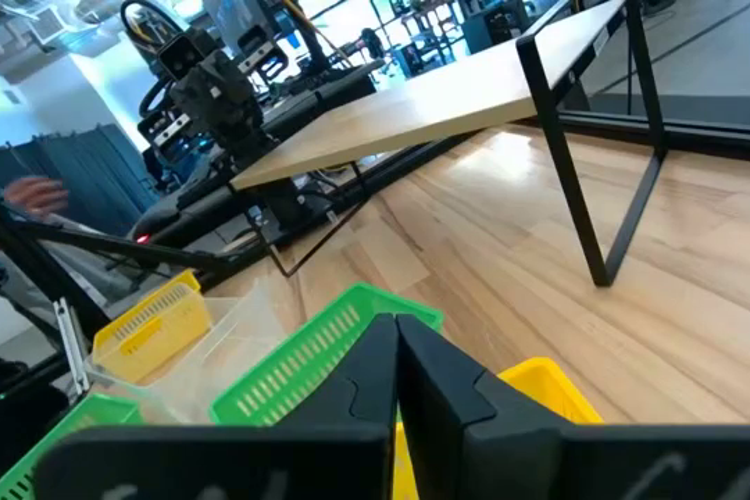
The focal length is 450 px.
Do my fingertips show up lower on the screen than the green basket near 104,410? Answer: No.
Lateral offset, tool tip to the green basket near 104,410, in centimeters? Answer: Left by 25.7 cm.
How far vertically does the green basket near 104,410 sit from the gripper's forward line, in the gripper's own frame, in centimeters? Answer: Down by 24.3 cm.
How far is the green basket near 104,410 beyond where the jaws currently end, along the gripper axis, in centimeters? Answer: 26.0 cm.
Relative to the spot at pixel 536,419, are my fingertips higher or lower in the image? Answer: Higher.
